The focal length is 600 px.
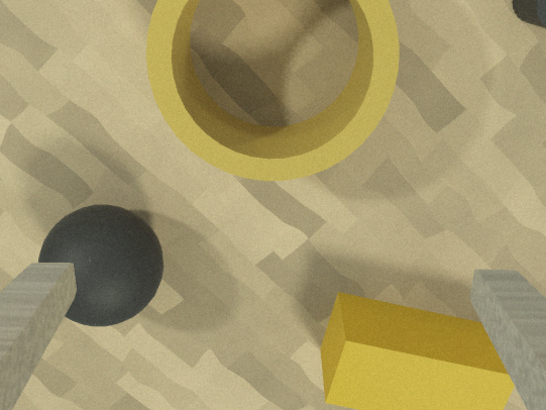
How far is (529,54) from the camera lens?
0.268 metres

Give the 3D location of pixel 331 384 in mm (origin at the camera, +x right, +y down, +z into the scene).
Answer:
(28, 85, 288)

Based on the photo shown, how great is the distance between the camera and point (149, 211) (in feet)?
0.988

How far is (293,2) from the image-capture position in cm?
26.1

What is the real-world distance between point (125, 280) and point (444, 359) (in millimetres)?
151

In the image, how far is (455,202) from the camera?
11.68 inches

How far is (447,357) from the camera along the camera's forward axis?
0.934 feet

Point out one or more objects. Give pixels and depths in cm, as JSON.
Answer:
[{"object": "block", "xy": [413, 366], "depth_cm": 28.3}, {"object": "ball", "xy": [106, 263], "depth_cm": 25.5}]

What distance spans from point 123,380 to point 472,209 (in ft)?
0.699

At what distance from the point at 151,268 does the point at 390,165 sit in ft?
0.402

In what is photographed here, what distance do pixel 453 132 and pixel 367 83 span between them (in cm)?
7.2

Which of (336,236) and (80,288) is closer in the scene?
(80,288)

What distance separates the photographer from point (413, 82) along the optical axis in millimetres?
274

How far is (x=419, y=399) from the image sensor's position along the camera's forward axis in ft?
0.952

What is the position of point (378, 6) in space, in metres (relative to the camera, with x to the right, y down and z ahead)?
(0.038, -0.072, 0.216)

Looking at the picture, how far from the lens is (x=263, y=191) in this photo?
0.296 metres
